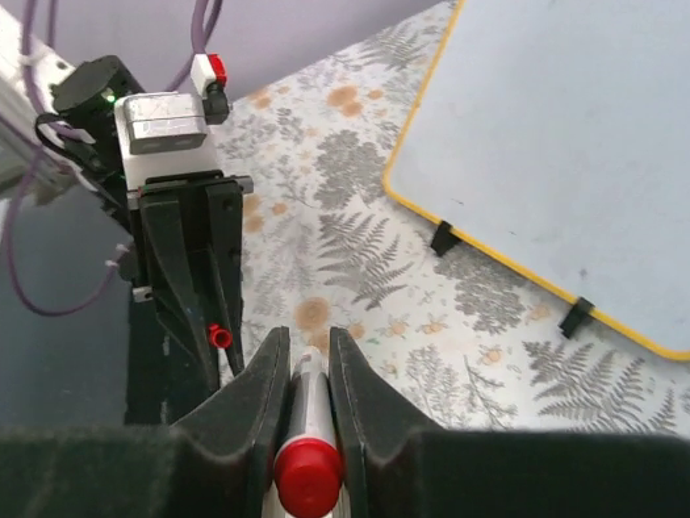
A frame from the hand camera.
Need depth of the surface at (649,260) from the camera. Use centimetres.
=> 39.8 centimetres
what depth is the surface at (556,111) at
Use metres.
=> 0.460 metres
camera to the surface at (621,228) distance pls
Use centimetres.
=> 41.5 centimetres
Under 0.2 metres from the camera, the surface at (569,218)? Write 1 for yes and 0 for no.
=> 0
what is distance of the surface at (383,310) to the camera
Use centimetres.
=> 52.5 centimetres
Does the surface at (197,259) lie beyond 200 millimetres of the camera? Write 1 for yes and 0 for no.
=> 1
